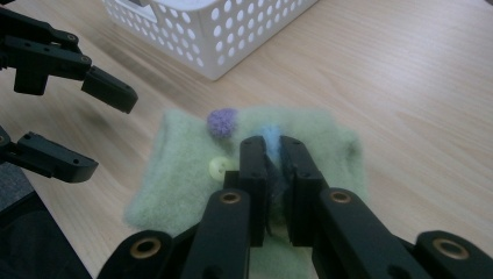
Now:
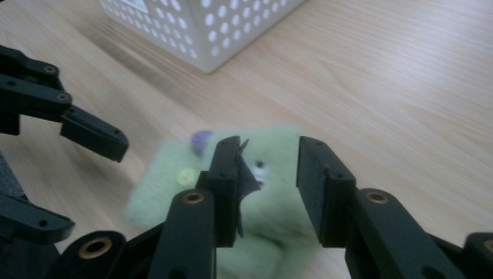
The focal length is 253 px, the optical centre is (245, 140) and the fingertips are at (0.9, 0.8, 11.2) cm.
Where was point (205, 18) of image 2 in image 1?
[213, 29]
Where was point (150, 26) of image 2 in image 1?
[157, 34]
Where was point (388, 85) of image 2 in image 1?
[384, 94]
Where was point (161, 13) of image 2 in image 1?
[170, 23]
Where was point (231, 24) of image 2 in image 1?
[237, 35]
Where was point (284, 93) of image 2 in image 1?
[286, 101]
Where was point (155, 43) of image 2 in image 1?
[161, 50]
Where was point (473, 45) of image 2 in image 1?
[462, 58]
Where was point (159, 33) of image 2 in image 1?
[166, 41]
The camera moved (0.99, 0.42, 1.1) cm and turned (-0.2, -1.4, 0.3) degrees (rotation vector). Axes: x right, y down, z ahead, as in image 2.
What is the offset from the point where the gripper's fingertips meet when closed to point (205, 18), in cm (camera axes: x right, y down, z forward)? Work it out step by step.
In image 1: (213, 29)
Lens distortion: small
Without the rotation = (213, 29) rotated by (0.2, 1.4, -0.3) degrees = (219, 28)
Shift in x = 219 - 205 = 14 px
Pixels from centre = 219 - 245 = -26 px
Depth = (focal length * move right - pixels from centre * move ahead) / shift = (253 * 0.99 - (-26) * 1.1) / 14 = (250.47 - (-28.6)) / 14 = 279.07 / 14 = 19.9 cm
Right of the camera = (x - centre x) * depth / focal length = (205 - 245) * 19.9 / 253 = -3.1 cm
Down from the camera = (y - centre y) * depth / focal length = (18 - 140) * 19.9 / 253 = -9.6 cm
Offset = (right, down, depth) - fingertips = (-3.1, -9.6, 19.9) - (0.9, 0.8, 11.2) = (-4.0, -10.4, 8.7) cm
Would closing now pinch that exact spot? no
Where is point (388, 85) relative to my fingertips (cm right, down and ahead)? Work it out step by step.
In image 1: (384, 94)
Lens distortion: small
Without the rotation = (384, 94) rotated by (0.2, 1.4, -0.3) degrees = (392, 92)
Shift in y = 92 - 85 = 7 px, too small to triangulate
Estimated depth ~ 22.3 cm
Right of the camera ~ 12.8 cm
Down from the camera ~ -4.9 cm
Offset = (right, down, depth) - fingertips = (12.8, -4.9, 22.3) - (0.9, 0.8, 11.2) = (11.9, -5.7, 11.1) cm
Would closing now pinch that exact spot? no
